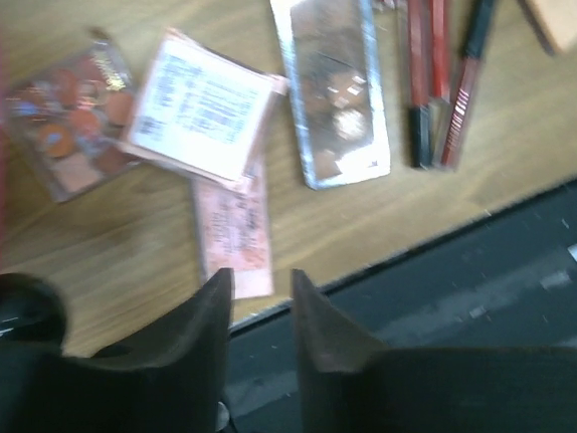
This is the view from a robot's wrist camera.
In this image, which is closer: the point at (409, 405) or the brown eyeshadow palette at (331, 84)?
the point at (409, 405)
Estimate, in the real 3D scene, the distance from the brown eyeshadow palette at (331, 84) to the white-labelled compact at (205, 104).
7.3cm
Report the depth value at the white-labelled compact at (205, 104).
20.9cm
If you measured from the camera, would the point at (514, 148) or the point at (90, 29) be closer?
the point at (90, 29)
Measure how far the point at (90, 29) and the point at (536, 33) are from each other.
25.9cm
